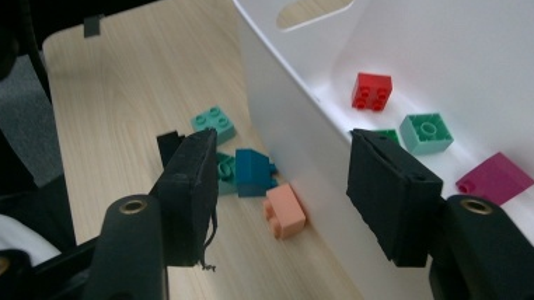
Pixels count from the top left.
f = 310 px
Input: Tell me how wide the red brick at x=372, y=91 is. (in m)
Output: 0.034 metres
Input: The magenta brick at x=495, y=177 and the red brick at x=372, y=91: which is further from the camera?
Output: The red brick
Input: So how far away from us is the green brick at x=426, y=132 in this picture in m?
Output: 0.277 metres
